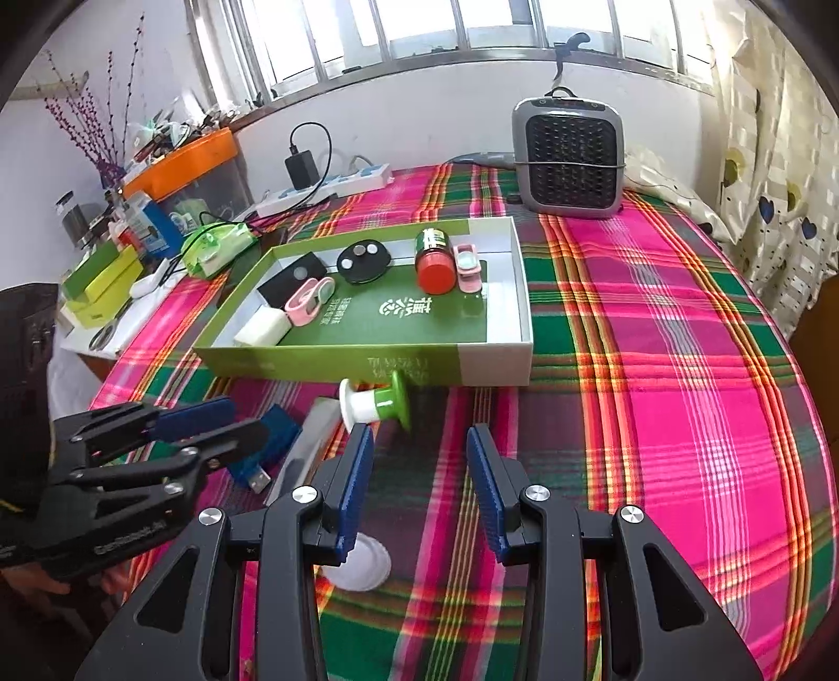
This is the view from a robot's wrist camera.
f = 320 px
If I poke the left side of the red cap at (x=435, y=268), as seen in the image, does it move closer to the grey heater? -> yes
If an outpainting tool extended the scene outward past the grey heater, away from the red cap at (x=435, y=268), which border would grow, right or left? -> right
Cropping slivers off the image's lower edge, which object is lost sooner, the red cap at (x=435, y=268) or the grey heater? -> the red cap
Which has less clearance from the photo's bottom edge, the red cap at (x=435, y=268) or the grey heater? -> the red cap
